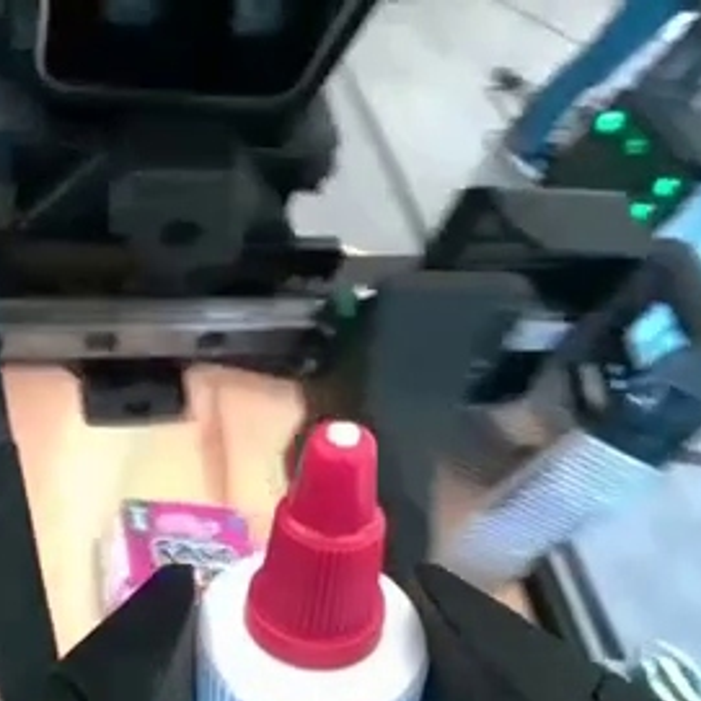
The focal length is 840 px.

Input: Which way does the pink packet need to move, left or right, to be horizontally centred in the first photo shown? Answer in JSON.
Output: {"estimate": "right"}
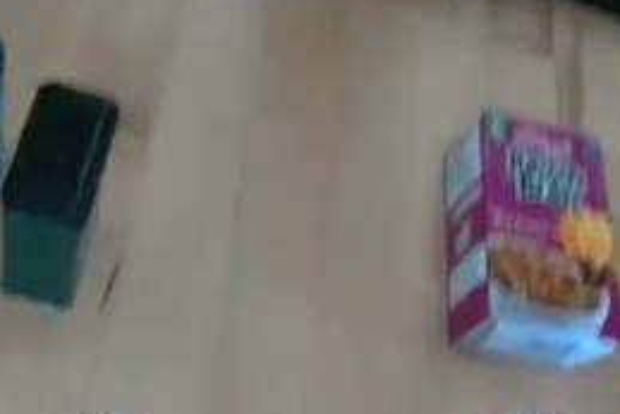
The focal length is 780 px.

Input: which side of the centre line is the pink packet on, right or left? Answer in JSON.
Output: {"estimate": "right"}
